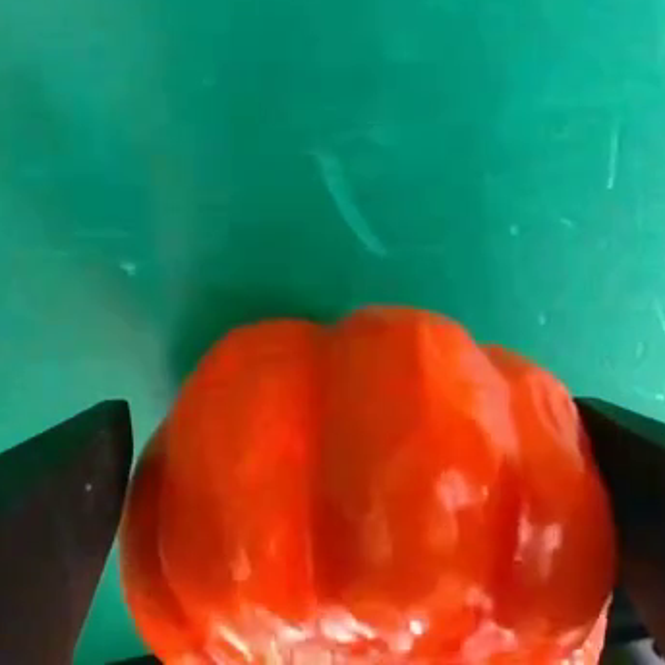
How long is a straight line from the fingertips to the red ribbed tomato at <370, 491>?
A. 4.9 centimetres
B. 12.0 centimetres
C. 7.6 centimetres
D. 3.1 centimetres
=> D.
